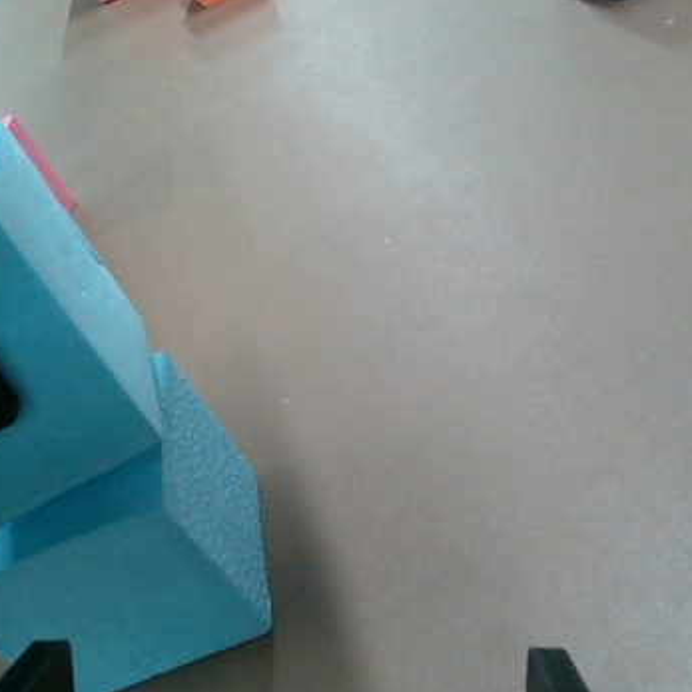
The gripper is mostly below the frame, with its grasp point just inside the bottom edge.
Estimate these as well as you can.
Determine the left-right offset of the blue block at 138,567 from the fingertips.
4.0 centimeters to the left
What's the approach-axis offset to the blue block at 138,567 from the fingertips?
1.9 centimeters
